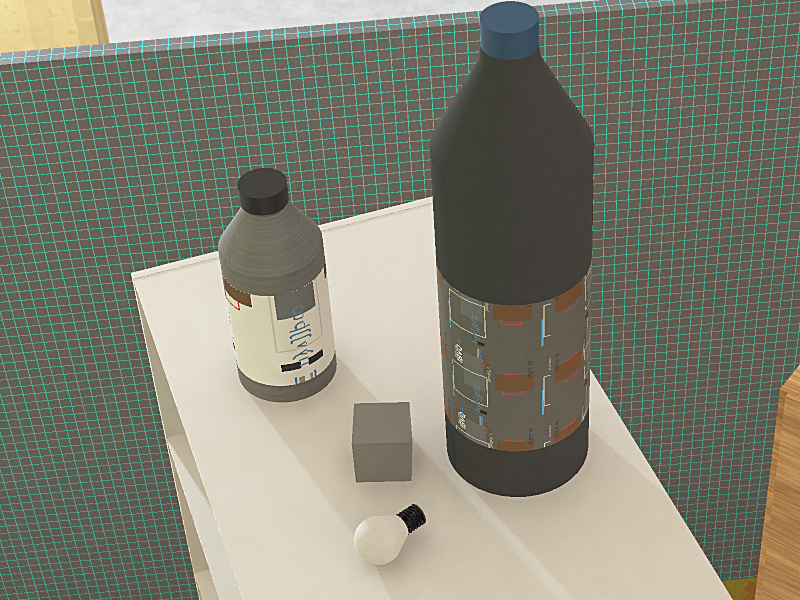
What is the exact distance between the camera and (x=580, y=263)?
95.9 cm

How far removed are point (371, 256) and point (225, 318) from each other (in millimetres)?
115

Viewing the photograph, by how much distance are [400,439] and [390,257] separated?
0.214 m

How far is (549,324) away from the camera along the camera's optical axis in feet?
3.179

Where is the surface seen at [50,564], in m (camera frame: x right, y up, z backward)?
(-0.409, -0.309, -2.047)

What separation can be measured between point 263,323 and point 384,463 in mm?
116

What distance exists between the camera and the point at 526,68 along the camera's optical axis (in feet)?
2.918

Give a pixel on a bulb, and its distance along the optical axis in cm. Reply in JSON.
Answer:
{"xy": [386, 534], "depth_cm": 100.7}

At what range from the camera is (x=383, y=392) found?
44.55 inches

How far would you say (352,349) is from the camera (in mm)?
1164

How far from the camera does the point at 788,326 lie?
1.880 m

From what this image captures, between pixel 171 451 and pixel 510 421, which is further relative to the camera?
pixel 171 451

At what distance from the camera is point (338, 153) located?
5.535 ft

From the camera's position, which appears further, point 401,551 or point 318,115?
point 318,115

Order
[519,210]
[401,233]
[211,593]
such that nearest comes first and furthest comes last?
[519,210]
[401,233]
[211,593]

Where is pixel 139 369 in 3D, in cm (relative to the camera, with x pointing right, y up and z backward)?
(-27.6, -7.4, -185.4)

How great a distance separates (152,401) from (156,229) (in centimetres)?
23.8

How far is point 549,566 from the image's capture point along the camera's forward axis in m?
1.016
